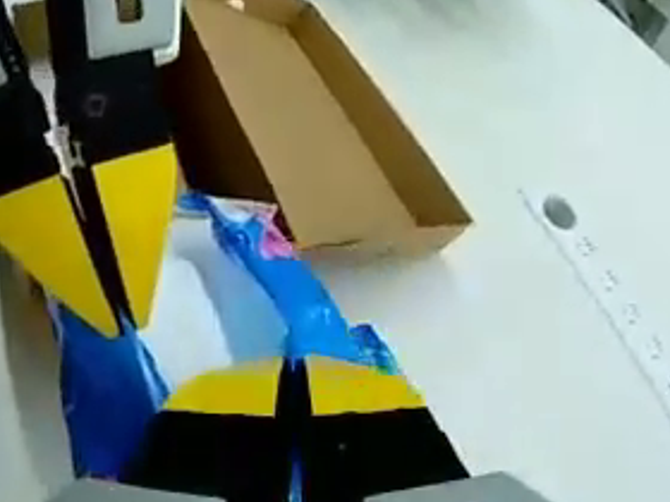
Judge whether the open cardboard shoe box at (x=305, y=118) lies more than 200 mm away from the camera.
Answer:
Yep.
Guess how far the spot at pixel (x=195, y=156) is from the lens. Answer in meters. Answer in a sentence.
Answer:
The range from the camera to the spot at pixel (x=195, y=156) is 0.396 m.
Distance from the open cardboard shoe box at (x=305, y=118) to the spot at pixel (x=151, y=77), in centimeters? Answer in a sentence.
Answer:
The 3D distance between the spot at pixel (x=151, y=77) and the open cardboard shoe box at (x=305, y=118) comes to 29.2 cm.
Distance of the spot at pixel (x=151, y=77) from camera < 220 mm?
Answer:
Yep.
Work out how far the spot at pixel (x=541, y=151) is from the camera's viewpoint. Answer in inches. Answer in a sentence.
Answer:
Seen from the camera, the spot at pixel (x=541, y=151) lies at a depth of 20.5 in.
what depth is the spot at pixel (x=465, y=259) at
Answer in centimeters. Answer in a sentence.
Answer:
Along the camera's viewing axis, the spot at pixel (x=465, y=259) is 41.5 cm out.
